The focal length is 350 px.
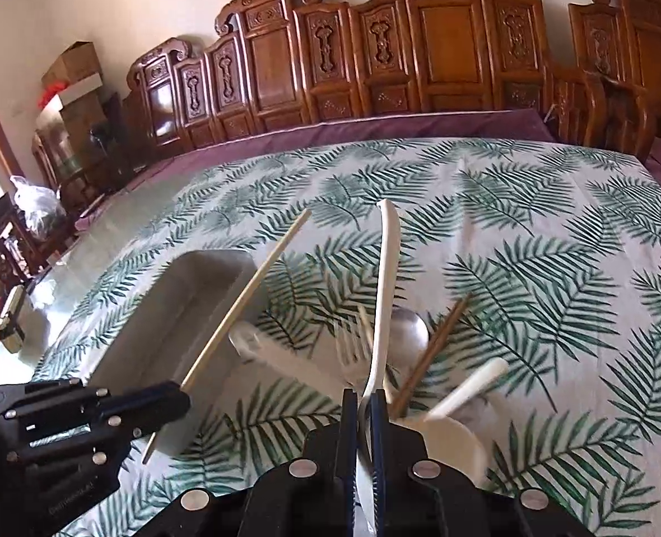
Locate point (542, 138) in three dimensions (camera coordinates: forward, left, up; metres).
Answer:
(0.792, -0.578, 0.390)

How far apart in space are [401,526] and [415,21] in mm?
1369

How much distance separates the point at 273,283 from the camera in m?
0.383

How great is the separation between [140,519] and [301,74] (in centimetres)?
144.4

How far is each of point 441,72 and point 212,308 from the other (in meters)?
1.137

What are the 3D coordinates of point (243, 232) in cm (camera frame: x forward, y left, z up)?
(49.7, 12.7, 5.4)

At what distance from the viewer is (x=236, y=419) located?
0.261 m

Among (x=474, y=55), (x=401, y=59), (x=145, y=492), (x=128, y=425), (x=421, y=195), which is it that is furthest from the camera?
(x=401, y=59)

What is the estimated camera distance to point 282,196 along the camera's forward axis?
1.824 ft

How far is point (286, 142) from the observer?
3.860ft

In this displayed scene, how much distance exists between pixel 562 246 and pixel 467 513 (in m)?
0.352

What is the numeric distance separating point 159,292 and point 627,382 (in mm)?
467

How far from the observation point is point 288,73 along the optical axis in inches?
49.81

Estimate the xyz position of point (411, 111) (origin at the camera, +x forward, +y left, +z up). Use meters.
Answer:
(1.165, -0.283, 0.592)

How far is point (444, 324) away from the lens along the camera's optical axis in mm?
274

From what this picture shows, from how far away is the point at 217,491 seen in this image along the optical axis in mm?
213

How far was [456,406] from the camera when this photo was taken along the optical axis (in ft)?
0.657

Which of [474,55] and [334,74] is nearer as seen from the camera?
[474,55]

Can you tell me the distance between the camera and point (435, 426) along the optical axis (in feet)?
0.641

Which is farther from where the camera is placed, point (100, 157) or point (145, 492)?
point (100, 157)

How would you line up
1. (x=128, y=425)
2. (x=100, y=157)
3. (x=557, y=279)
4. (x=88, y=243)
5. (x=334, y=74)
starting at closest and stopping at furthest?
(x=128, y=425), (x=557, y=279), (x=88, y=243), (x=334, y=74), (x=100, y=157)

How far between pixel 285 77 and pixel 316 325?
1.298m

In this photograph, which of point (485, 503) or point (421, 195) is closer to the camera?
point (485, 503)
